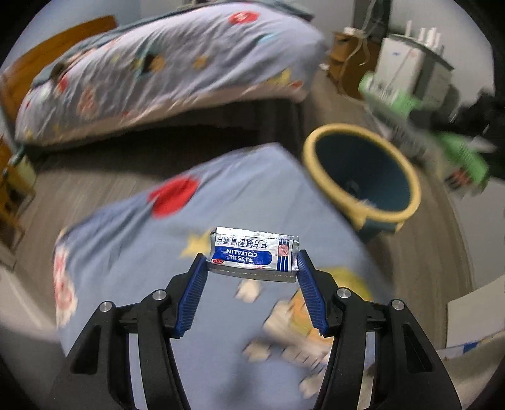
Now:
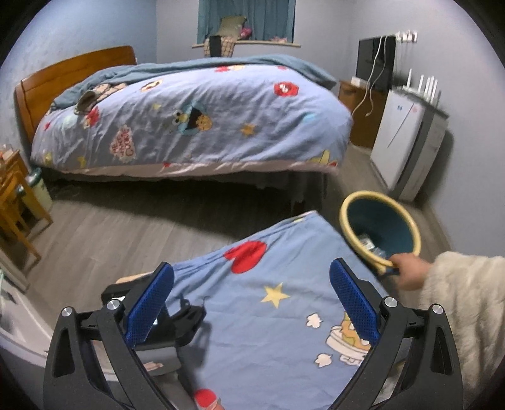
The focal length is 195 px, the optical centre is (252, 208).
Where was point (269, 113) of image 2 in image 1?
[222, 41]
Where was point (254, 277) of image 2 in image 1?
[177, 221]
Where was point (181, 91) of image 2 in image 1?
[138, 39]
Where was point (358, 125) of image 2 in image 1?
[351, 75]
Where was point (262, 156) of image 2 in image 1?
[213, 87]
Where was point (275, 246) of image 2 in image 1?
[211, 183]
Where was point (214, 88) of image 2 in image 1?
[169, 29]
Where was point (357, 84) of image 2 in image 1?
[351, 33]
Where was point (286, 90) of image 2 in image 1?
[243, 18]
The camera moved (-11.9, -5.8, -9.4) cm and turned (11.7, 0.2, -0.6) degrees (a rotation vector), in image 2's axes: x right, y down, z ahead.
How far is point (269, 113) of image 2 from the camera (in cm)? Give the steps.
Match in image 1: (222, 41)
Lens distortion: too large to triangulate
Depth ≈ 51.1 cm
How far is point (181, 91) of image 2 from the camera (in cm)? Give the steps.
Match in image 1: (138, 39)
Lens distortion: too large to triangulate
Depth ≈ 55.2 cm
